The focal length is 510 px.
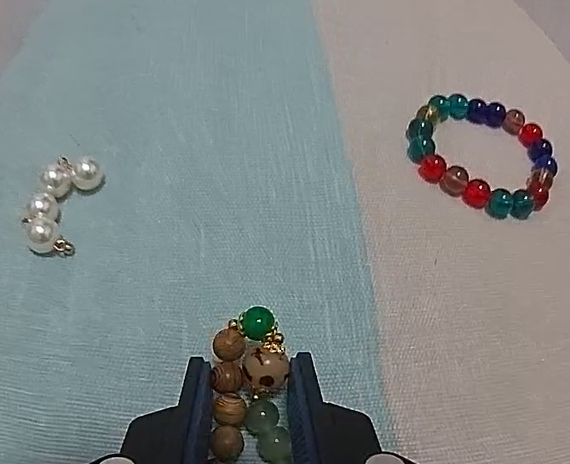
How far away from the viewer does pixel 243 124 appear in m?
0.195

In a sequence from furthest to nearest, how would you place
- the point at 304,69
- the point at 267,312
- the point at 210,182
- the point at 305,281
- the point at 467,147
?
the point at 304,69, the point at 467,147, the point at 210,182, the point at 305,281, the point at 267,312

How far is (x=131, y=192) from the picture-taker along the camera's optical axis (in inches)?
6.69

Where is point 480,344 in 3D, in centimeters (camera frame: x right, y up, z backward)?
(6.1, -3.4, -14.7)

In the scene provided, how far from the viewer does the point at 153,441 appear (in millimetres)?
83

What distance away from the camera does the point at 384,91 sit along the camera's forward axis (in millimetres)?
216

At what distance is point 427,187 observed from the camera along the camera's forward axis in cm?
18.3

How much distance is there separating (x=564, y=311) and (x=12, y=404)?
17.7 cm

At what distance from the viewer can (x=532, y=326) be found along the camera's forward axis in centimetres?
15.3

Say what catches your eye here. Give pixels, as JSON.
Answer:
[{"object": "wooden bracelet", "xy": [231, 456]}]

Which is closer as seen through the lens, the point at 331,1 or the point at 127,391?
the point at 127,391

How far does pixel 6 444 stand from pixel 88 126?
0.123m

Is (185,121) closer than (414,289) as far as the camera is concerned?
No

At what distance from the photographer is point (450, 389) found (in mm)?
138

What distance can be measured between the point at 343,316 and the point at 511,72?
0.174m

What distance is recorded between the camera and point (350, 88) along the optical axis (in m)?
0.215

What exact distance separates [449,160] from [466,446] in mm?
109

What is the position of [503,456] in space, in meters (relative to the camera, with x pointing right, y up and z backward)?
(0.064, -0.063, -0.127)
